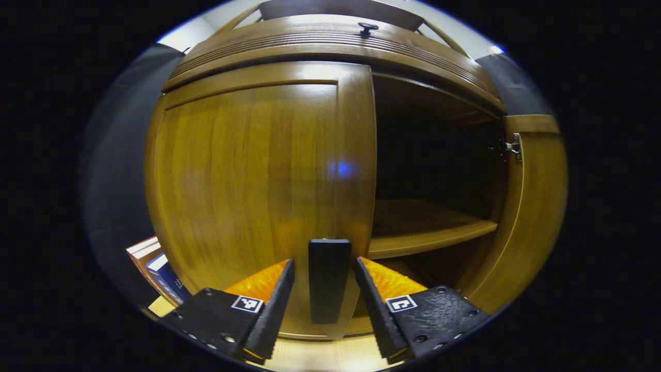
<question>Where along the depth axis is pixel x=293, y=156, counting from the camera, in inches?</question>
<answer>approximately 4.9in</answer>
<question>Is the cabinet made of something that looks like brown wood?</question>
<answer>Yes, the cabinet has a brown wood look.</answer>
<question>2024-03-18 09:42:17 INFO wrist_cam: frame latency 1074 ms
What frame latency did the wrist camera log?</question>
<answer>The wrist camera logged a frame latency of 1074 ms.</answer>
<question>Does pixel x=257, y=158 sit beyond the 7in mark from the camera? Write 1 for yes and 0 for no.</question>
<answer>0</answer>
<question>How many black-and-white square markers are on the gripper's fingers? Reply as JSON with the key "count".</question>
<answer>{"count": 2}</answer>
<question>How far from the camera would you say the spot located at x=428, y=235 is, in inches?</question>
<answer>approximately 7.1in</answer>
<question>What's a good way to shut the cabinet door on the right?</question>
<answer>Push it gently on its hinge</answer>
